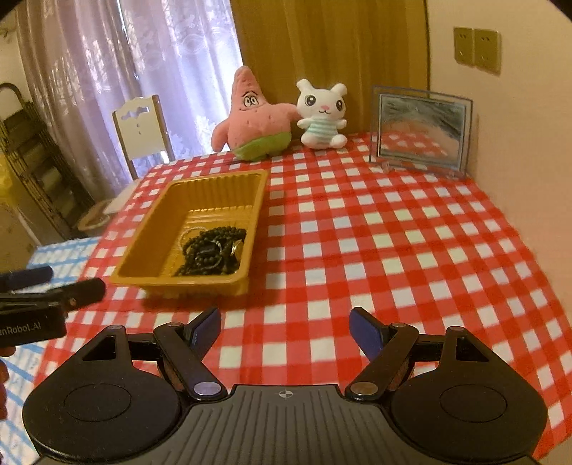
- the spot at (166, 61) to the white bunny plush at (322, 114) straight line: 1.262 metres
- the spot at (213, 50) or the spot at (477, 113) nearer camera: the spot at (477, 113)
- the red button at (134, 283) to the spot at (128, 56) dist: can't see any red button
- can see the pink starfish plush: yes
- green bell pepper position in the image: not in this picture
